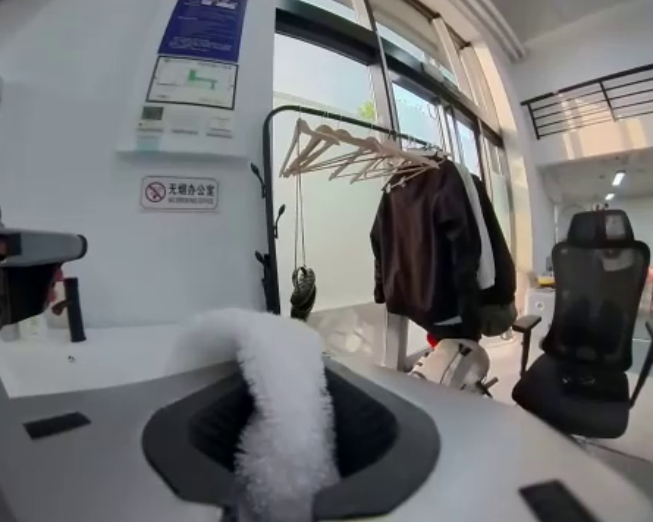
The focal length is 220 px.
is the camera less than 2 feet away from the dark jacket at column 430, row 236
no

